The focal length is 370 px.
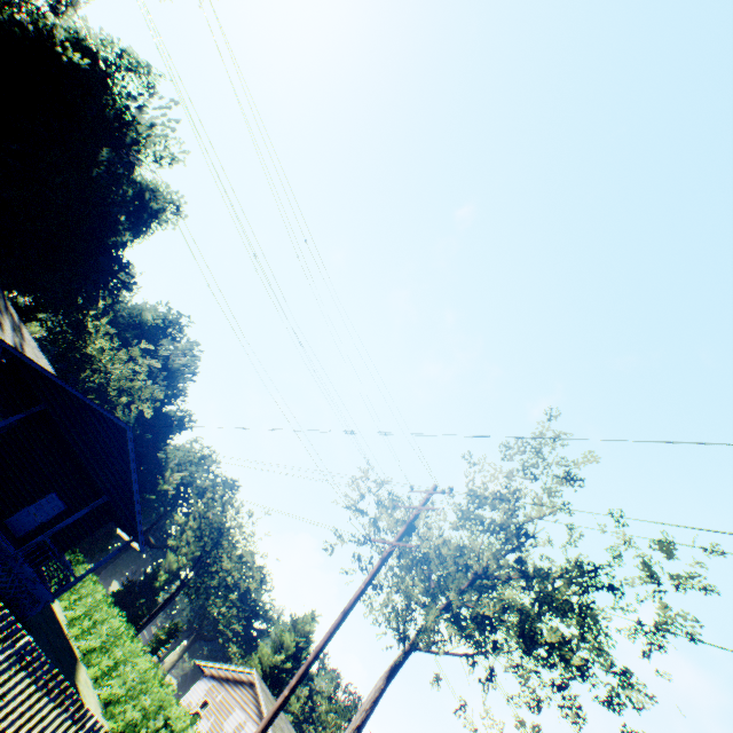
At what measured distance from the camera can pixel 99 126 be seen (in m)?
43.6

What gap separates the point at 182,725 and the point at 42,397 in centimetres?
1503

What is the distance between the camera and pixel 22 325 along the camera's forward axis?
22906mm

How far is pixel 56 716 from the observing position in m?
7.65

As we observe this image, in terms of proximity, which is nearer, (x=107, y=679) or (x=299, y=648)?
(x=107, y=679)

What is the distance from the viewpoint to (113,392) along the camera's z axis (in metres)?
54.3

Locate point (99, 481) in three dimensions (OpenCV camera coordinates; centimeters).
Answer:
(-1251, 538, 1714)

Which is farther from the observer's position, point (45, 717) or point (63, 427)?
point (63, 427)

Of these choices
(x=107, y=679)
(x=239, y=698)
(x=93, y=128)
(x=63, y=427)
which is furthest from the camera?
(x=93, y=128)

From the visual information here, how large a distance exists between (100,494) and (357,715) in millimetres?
15917

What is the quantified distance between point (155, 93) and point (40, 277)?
29.5 meters

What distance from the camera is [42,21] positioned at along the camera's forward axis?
133 feet

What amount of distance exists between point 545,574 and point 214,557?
53897 mm

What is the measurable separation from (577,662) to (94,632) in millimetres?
27145

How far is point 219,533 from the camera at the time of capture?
62219 mm

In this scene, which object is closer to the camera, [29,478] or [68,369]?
[29,478]

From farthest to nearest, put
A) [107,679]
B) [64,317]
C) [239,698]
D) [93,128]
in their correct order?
[64,317] > [93,128] > [239,698] > [107,679]

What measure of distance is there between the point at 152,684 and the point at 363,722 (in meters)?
10.3

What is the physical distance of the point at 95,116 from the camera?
4200 cm

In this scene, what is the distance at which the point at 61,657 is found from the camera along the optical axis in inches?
659

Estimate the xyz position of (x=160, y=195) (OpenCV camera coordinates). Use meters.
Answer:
(-30.83, -25.68, 54.97)

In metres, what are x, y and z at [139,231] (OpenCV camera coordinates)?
(-39.89, -23.61, 64.31)

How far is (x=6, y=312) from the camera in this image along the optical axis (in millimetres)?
21547
